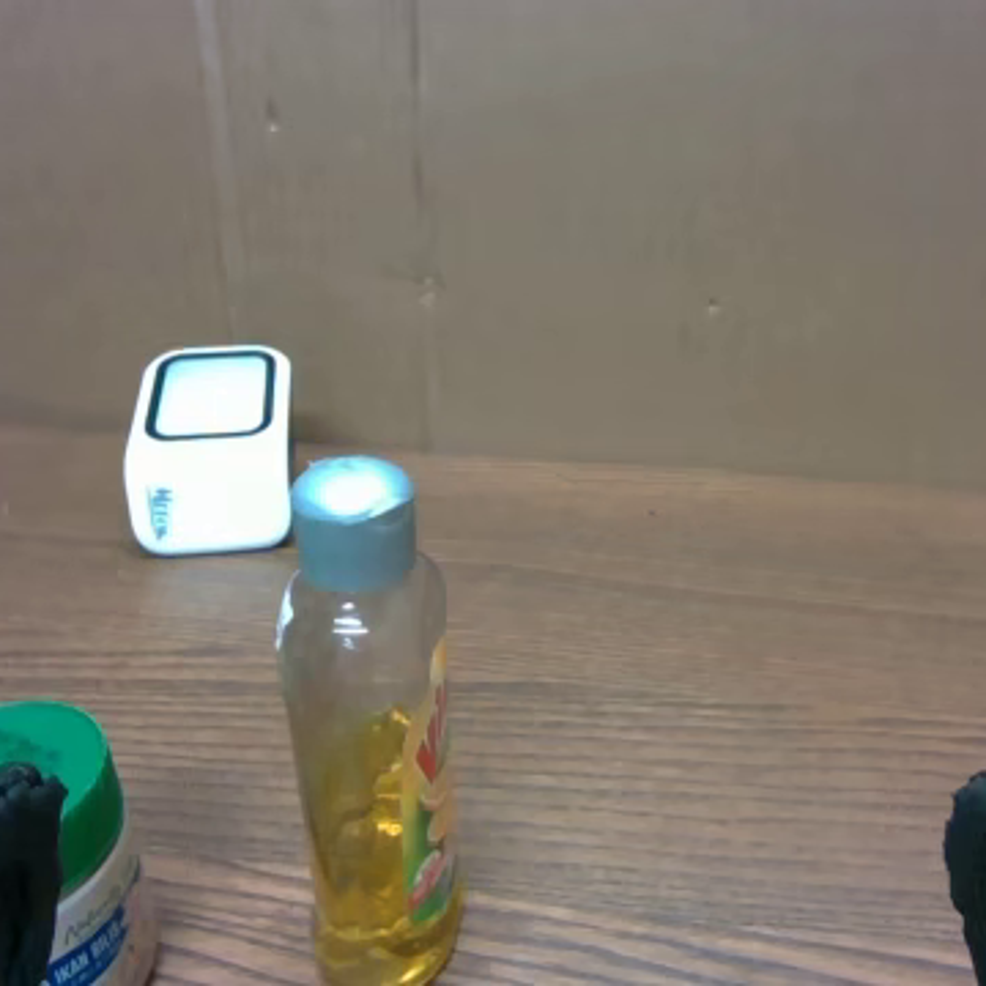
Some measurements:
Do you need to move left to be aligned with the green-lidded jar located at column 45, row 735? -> yes
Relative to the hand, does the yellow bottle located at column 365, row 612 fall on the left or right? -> From what I can see, left.
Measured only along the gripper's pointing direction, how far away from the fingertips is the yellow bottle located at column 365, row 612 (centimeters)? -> I'd say 12.0 cm.
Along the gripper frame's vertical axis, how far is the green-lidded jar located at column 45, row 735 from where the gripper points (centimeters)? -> The gripper should go 9.9 cm down.
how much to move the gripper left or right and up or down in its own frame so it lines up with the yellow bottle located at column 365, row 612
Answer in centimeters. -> You'd move 4.1 cm left and 5.1 cm down.
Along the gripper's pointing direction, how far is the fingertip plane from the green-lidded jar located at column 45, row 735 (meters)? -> Something like 0.129 m.
